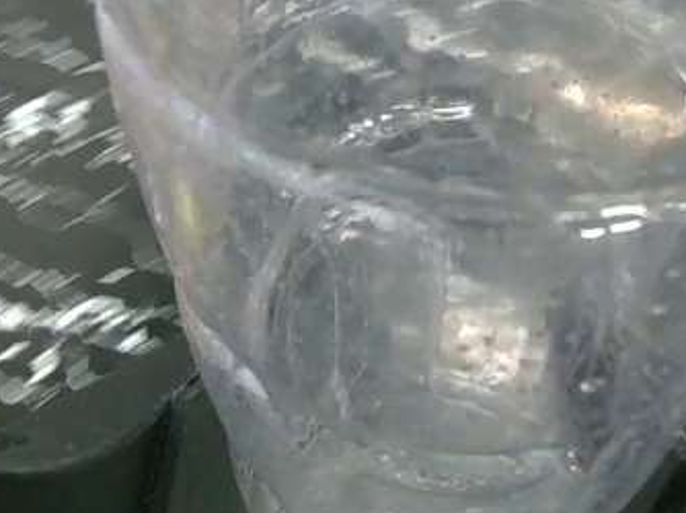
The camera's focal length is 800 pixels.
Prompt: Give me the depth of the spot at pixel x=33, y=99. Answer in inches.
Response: 20 in

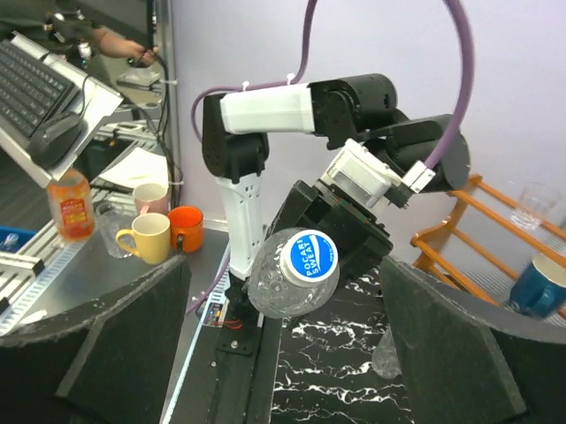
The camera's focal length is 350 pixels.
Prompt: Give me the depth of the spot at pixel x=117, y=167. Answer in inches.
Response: 43 in

